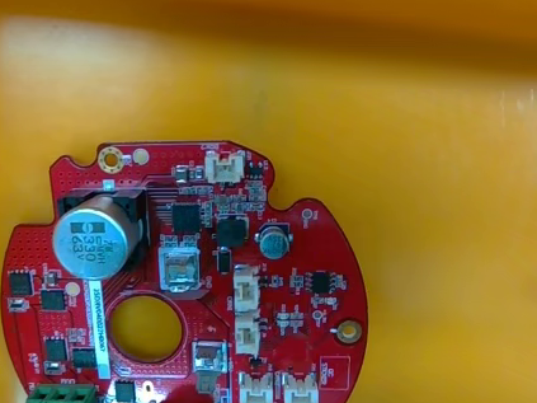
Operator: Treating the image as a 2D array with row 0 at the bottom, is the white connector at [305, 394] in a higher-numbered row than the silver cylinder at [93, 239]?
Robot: No
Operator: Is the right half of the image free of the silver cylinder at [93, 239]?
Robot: Yes
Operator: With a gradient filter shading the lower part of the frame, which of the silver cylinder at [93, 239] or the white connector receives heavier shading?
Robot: The white connector
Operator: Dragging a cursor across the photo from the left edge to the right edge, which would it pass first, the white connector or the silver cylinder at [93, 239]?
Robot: The silver cylinder
